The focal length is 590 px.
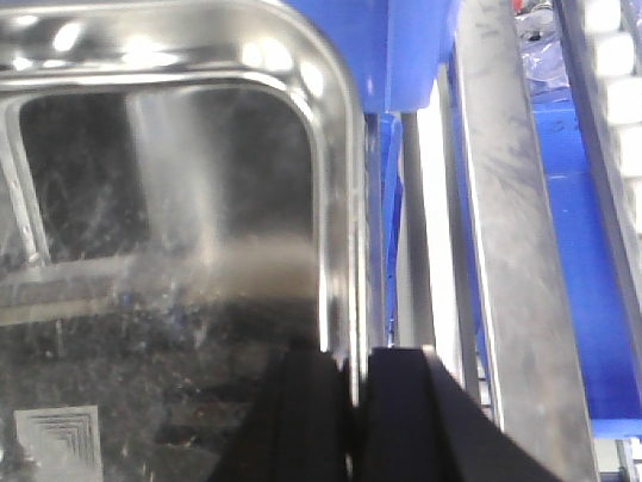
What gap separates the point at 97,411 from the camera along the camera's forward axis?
0.549 feet

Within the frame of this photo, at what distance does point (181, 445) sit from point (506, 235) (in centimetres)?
17.3

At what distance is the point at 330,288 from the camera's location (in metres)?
0.167

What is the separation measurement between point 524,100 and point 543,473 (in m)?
0.262

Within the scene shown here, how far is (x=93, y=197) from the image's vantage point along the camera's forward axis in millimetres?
178

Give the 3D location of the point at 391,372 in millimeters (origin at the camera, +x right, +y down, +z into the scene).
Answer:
(12, 23, 104)

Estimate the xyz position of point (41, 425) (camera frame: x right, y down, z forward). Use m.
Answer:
(-0.078, 0.052, 0.171)

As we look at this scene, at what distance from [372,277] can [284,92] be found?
0.115 metres

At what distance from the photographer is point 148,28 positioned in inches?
6.31

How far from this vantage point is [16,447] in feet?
0.558

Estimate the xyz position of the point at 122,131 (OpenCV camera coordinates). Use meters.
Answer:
(-0.059, -0.033, 0.177)

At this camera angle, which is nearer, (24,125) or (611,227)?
(24,125)

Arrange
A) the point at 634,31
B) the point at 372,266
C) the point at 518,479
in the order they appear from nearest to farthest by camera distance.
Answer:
the point at 518,479 → the point at 372,266 → the point at 634,31

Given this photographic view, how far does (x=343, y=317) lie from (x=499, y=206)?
15.7 centimetres

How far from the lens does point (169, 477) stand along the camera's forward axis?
0.161 meters

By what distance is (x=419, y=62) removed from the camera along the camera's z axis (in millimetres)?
274

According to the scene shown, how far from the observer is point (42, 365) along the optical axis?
17.4 cm

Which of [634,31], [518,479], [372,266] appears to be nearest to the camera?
[518,479]

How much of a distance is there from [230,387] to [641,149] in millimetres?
265

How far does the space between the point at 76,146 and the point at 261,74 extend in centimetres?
6.0

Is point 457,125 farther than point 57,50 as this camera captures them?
Yes

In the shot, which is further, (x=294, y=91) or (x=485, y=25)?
(x=485, y=25)

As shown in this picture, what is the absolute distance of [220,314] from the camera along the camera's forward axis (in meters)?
0.169
